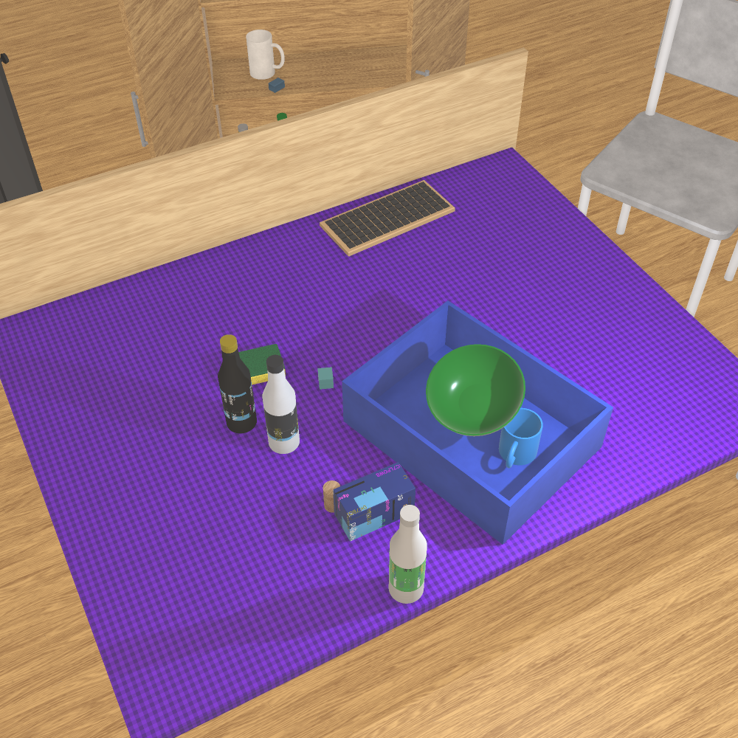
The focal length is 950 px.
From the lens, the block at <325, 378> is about 6 ft away.
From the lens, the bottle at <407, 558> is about 5 ft away.
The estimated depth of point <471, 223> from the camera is 7 ft.
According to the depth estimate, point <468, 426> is 6 ft from the camera.
